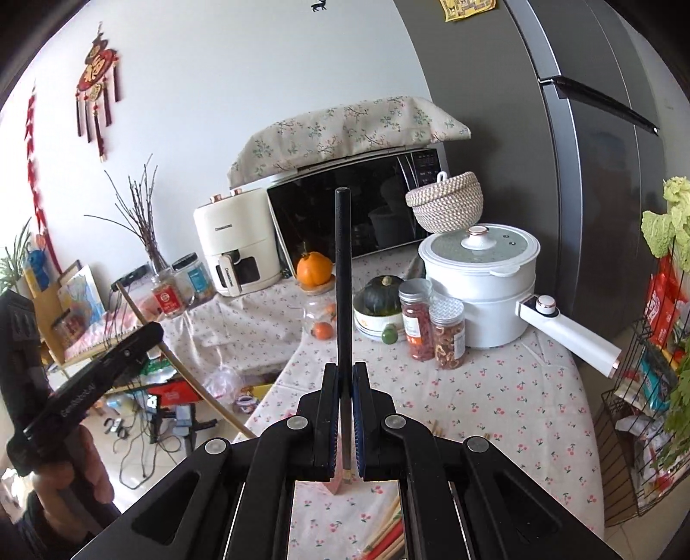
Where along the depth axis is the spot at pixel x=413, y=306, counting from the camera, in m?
0.43m
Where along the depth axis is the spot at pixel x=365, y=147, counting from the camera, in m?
0.55m
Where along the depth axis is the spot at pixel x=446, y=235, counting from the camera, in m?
0.51m
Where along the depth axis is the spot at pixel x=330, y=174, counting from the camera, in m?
0.58m
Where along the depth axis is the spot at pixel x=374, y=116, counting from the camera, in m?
0.51m
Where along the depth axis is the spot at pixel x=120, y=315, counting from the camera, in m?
0.79m
